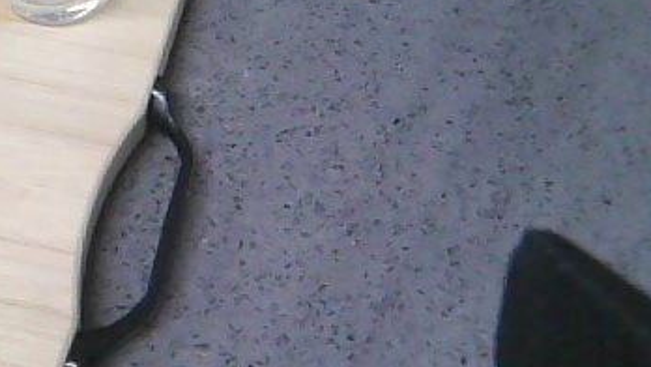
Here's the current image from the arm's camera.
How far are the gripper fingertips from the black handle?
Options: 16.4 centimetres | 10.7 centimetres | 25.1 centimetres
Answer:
16.4 centimetres
